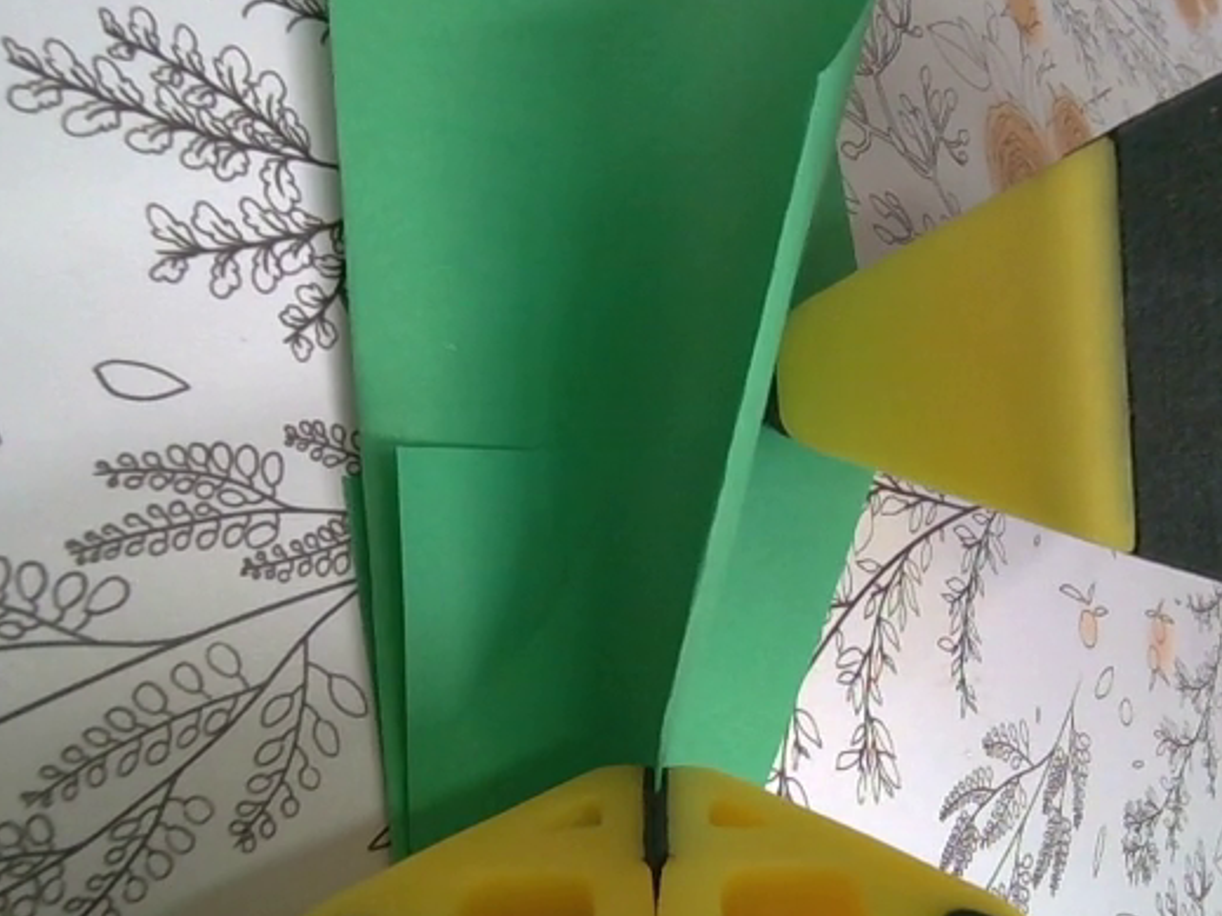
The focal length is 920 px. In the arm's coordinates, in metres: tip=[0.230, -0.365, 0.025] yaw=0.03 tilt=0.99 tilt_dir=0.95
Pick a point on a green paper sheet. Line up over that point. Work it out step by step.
Green paper sheet: at (585, 158)
Spot straight below the gripper: (595, 808)
Error right in the image ≈ -0.009 m
Error up in the image ≈ 0.073 m
Image right, in the arm's axes = (cos(yaw), sin(yaw)) = (cos(0.03), sin(0.03)) = (1.000, 0.030)
Image up, in the arm's axes = (-sin(yaw), cos(yaw)) = (-0.030, 1.000)
Move = error right · image right + error up · image up = -0.009 · (1.000, 0.030) + 0.073 · (-0.030, 1.000) = (-0.011, 0.073) m
Goal = tip + move = (0.230, -0.365) + (-0.011, 0.073) = (0.219, -0.292) m
Length of the move = √((-0.011)² + 0.073²) = 0.074 m
Already lined up (within 0.02 m)? 0.074 ≥ 0.02, so no
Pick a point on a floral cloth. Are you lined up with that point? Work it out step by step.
Floral cloth: at (128, 764)
Spot straight below the gripper: (595, 808)
Error right in the image ≈ -0.047 m
Error up in the image ≈ 0.005 m
Image right, in the arm's axes = (cos(yaw), sin(yaw)) = (cos(0.03), sin(0.03)) = (1.000, 0.030)
Image up, in the arm's axes = (-sin(yaw), cos(yaw)) = (-0.030, 1.000)
Move = error right · image right + error up · image up = -0.047 · (1.000, 0.030) + 0.005 · (-0.030, 1.000) = (-0.047, 0.004) m
Goal = tip + move = (0.230, -0.365) + (-0.047, 0.004) = (0.183, -0.361) m
Length of the move = √((-0.047)² + 0.004²) = 0.047 m
Lined up (within 0.02 m)? 0.047 ≥ 0.02, so no
